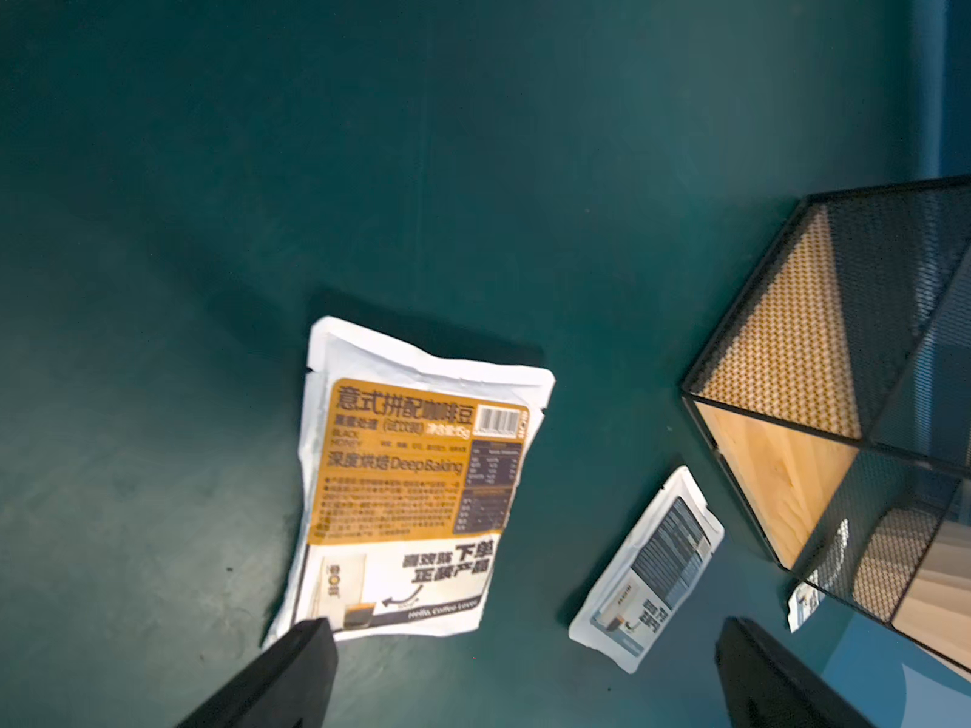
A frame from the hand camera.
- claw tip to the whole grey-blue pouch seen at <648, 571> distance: 198 mm.
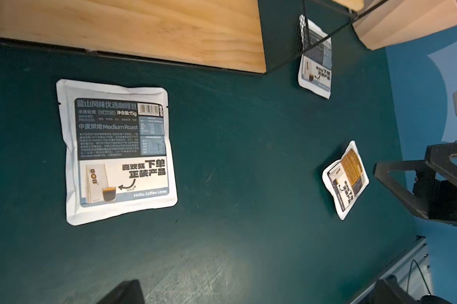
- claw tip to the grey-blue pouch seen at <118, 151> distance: 207 mm.
